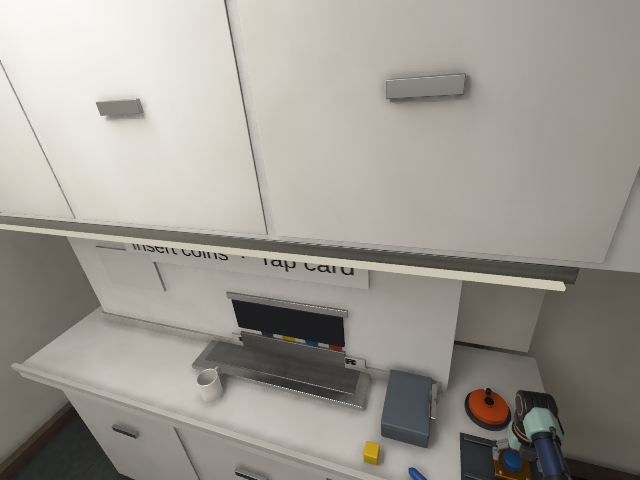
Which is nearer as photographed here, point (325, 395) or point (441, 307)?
point (441, 307)

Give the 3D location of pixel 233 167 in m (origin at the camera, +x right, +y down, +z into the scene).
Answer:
(-0.190, -0.159, 0.719)

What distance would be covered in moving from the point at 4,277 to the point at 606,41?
2.73 meters

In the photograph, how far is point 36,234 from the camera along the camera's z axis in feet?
6.78

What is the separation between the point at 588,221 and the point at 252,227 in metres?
0.65

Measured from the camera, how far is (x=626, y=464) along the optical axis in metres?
1.64

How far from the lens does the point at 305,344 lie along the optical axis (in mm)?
1328

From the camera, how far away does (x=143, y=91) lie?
70.2 cm

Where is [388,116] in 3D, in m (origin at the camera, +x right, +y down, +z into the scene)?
(0.118, -0.213, 0.567)

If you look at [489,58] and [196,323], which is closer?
[489,58]

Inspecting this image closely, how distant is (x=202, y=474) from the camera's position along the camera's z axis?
1.48 metres

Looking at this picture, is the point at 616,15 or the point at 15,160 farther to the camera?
the point at 15,160

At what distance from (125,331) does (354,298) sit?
4.090 feet

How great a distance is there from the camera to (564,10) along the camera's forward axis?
43.4 centimetres

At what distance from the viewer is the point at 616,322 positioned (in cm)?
131.6

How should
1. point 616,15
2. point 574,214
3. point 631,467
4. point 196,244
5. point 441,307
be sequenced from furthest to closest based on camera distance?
point 631,467, point 441,307, point 196,244, point 574,214, point 616,15

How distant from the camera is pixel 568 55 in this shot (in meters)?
0.45

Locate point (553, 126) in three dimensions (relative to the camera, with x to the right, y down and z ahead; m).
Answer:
(0.354, -0.172, 0.498)

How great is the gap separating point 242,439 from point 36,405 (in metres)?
1.96

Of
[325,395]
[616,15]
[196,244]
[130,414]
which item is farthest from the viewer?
[130,414]

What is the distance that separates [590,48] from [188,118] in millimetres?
694

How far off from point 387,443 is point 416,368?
0.27 metres

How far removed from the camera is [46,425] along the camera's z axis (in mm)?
2157
